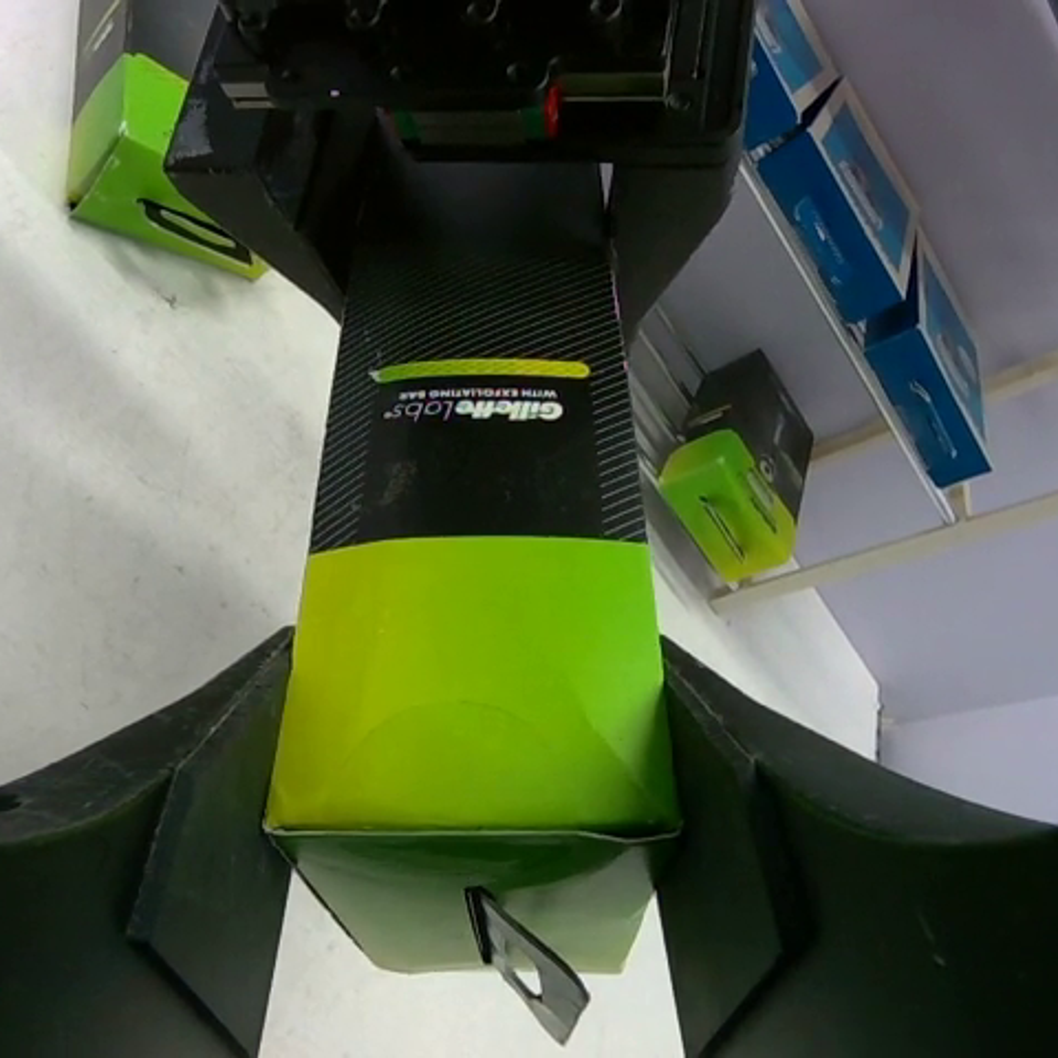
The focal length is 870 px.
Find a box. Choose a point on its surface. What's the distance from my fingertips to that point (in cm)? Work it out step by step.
Where the fingertips would meet: pixel (456, 635), depth ≈ 14.9 cm
Box: pixel (834, 177), depth ≈ 47.6 cm
Ahead = object depth − fingertip depth = 47.6 − 14.9 = 32.7 cm
Right of the fingertips ≈ 20.2 cm
Down from the fingertips ≈ -21.1 cm
Distance = √(ahead² + right² + down²) = √(32.7² + 20.2² + (-21.1)²) = 43.8 cm
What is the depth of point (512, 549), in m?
0.127
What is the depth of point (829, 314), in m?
0.527
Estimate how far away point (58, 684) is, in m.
0.312
